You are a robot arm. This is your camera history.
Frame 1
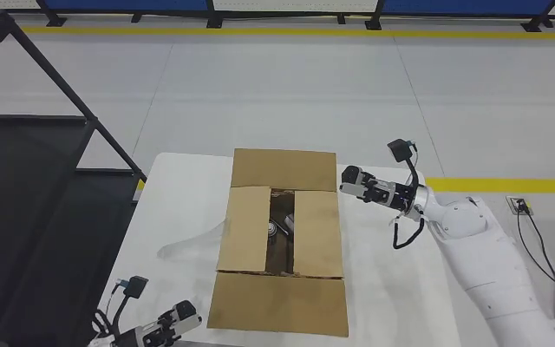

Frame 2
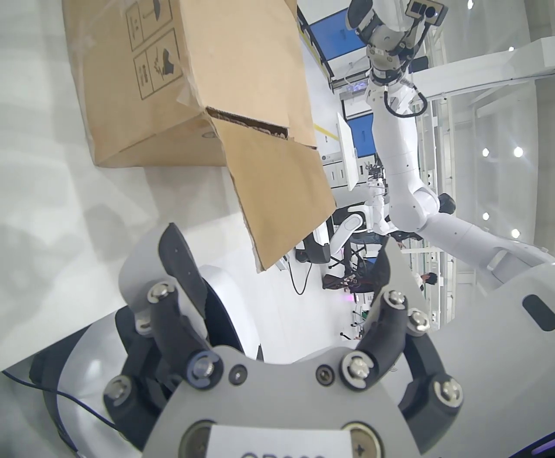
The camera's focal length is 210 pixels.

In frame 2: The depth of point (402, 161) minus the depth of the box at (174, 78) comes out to thirty-five centimetres.
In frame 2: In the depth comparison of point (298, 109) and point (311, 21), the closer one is point (298, 109).
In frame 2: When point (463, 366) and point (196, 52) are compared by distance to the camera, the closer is point (196, 52).
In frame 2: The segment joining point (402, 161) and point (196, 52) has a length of fifty centimetres.
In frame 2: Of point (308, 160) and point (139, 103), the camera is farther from point (308, 160).
